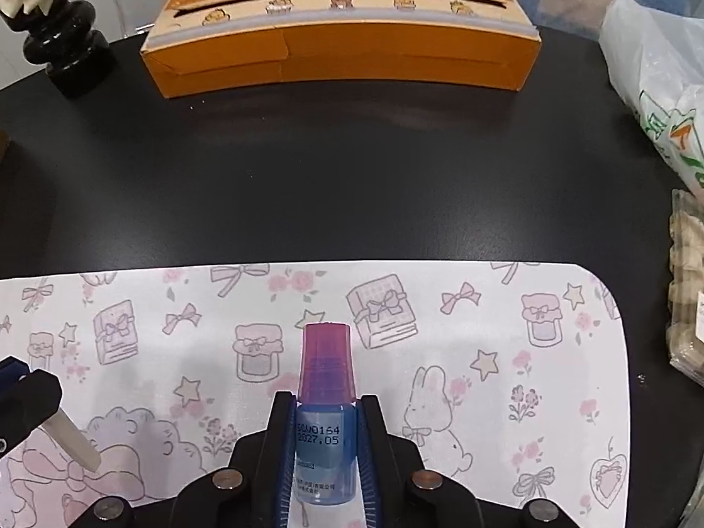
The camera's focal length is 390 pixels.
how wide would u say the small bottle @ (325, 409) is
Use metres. 0.017 metres
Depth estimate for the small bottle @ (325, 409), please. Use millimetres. 110 millimetres
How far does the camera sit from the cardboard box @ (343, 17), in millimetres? 235 millimetres
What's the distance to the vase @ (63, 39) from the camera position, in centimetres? 25.9 centimetres
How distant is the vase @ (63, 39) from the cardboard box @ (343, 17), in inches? 11.3 inches
